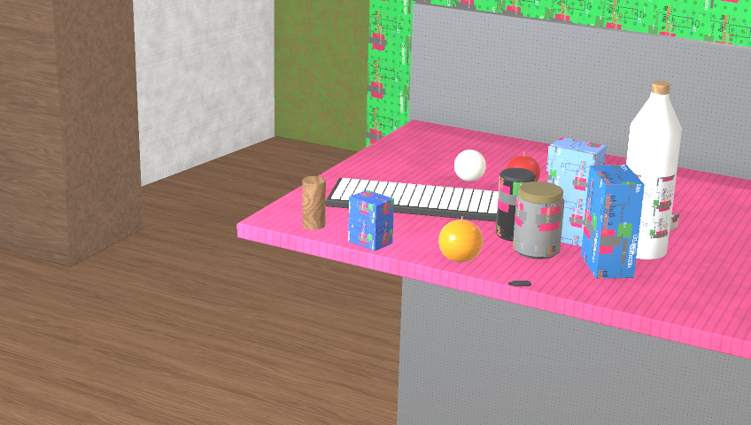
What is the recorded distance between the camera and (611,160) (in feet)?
8.921

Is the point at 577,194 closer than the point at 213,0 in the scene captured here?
Yes

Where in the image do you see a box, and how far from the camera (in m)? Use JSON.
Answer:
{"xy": [371, 220], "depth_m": 2.211}

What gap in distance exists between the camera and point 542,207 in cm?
217.2

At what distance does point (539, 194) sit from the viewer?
2.178 m

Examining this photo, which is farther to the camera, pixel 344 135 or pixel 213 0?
pixel 344 135

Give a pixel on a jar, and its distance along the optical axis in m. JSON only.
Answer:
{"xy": [538, 220], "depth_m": 2.181}

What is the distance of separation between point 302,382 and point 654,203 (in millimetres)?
1594

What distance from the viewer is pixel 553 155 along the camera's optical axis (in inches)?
88.19

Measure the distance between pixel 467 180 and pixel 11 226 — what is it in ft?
7.328

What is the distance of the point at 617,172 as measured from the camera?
7.017 feet

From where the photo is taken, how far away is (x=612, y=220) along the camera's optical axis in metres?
2.105

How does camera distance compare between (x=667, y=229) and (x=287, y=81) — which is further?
(x=287, y=81)

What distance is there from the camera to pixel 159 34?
482.0cm

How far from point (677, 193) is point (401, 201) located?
22.68 inches

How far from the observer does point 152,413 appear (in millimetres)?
3355

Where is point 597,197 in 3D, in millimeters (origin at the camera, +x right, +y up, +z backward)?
(376, 25, -2128)

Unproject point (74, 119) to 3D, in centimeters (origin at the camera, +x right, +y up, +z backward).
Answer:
(-97.8, 30.4, -407.7)

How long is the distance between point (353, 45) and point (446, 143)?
2502 mm
